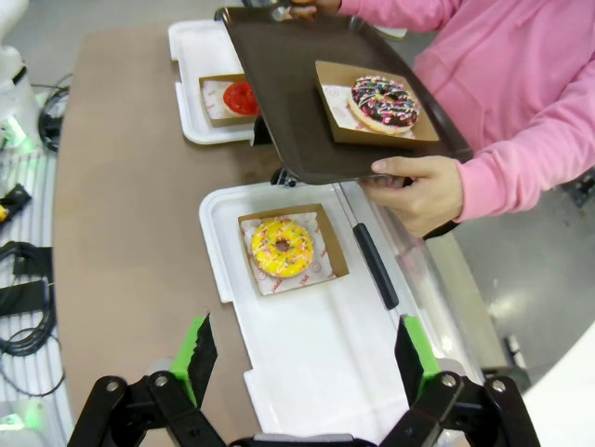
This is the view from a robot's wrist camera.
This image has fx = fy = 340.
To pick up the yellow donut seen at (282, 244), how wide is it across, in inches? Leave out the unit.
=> 3.6
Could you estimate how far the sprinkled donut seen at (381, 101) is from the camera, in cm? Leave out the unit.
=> 39.1
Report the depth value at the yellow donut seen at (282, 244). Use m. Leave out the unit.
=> 0.500
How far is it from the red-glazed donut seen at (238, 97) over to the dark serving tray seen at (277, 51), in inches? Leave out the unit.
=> 7.3
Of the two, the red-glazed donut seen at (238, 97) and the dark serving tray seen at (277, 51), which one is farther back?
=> red-glazed donut
